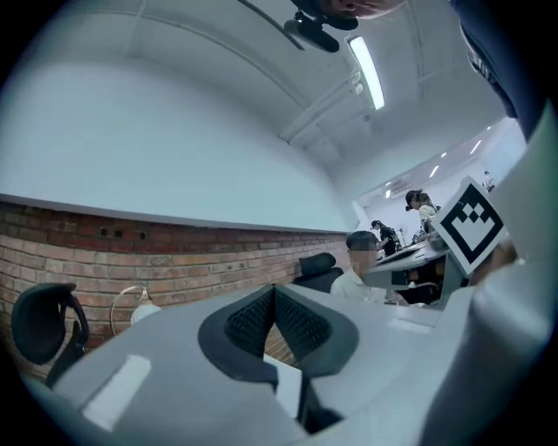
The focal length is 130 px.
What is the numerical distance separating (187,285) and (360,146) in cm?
375.4

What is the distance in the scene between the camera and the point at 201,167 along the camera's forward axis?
68.1 cm

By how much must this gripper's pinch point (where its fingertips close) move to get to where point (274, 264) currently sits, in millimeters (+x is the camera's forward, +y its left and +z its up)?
(874, 28, -270)

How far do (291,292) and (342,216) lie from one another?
2708mm

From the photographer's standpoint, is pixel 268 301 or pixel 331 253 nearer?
pixel 268 301

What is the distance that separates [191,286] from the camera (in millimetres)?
548

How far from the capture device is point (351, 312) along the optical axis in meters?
0.06

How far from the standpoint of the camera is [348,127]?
218.1 cm

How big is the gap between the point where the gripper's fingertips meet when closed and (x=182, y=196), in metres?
0.66

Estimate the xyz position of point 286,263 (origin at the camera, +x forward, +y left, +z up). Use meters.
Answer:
(1.081, -0.080, -0.348)

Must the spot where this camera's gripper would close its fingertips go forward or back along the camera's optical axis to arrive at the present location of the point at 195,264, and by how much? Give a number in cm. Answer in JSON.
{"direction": "forward", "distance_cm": 49.7}

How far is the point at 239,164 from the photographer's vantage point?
92.0cm

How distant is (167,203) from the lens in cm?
49.0

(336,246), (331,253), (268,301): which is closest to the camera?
(268,301)

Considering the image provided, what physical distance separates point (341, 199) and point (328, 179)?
572 millimetres

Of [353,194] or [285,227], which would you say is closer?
[285,227]

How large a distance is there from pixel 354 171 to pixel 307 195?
6.493ft

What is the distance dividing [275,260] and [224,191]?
2.050 feet

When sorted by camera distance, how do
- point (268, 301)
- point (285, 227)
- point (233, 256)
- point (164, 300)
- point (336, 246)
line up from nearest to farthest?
point (268, 301) → point (164, 300) → point (233, 256) → point (285, 227) → point (336, 246)

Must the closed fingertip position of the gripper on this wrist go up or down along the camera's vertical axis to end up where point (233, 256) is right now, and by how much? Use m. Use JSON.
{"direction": "down", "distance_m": 0.158}

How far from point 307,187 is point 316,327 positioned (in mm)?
1735

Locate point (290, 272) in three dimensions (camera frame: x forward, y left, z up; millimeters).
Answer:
(1077, -118, -425)

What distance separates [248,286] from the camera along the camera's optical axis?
769 mm

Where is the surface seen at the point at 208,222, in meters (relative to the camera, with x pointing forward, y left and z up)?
(0.641, 0.352, -0.002)

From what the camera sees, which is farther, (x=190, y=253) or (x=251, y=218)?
(x=251, y=218)

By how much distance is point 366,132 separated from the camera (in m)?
2.30

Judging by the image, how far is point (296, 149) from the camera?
6.560 ft
